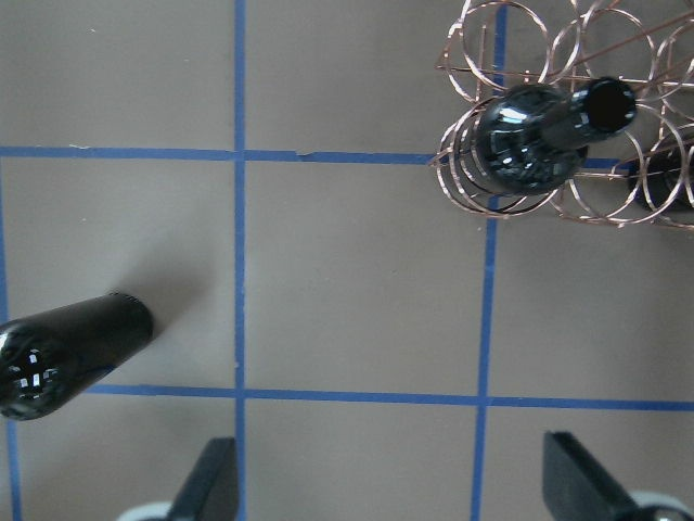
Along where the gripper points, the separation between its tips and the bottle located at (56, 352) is 18.8 cm.
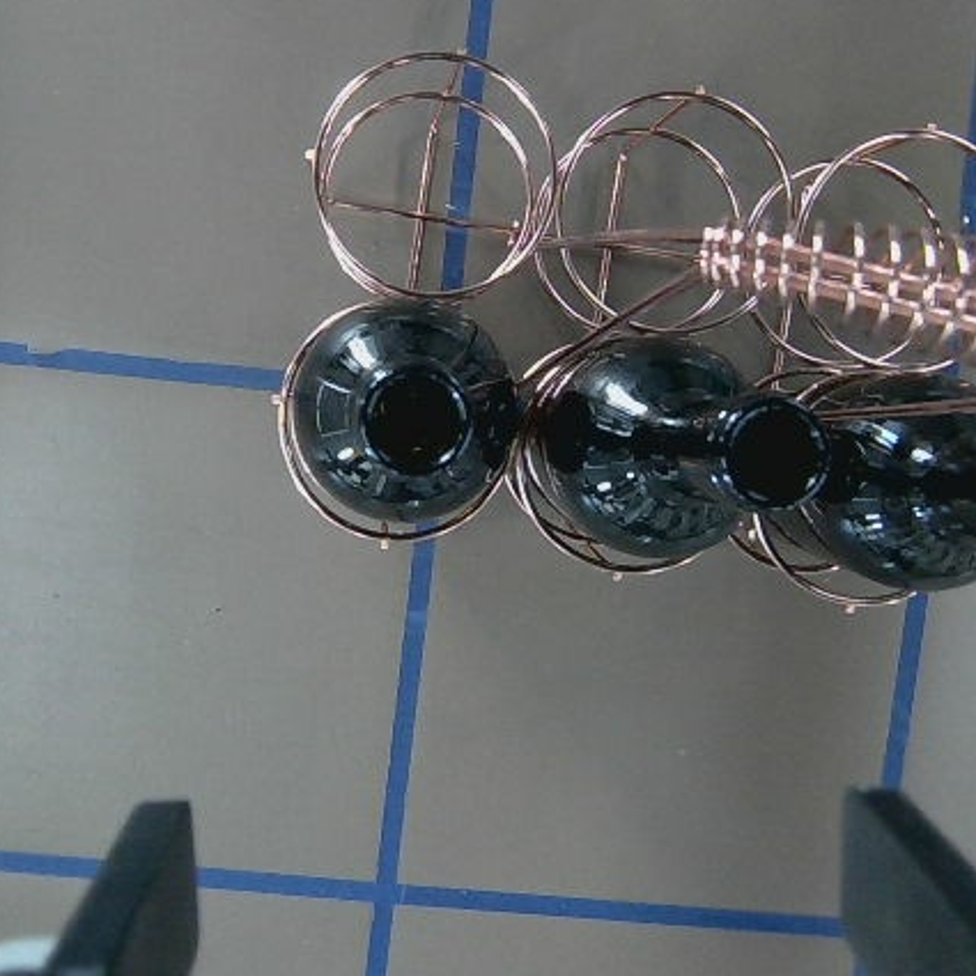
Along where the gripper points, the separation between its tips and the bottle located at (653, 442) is 14.3 cm.
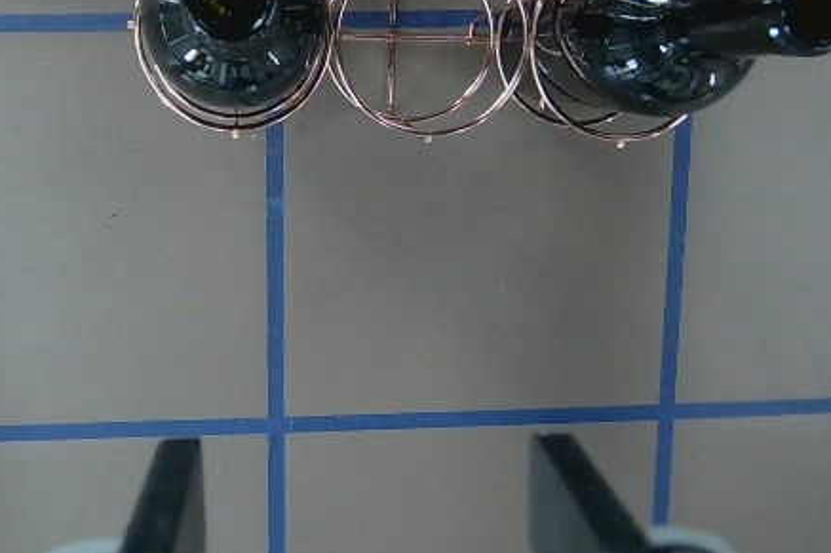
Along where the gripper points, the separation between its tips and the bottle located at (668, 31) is 16.7 cm.
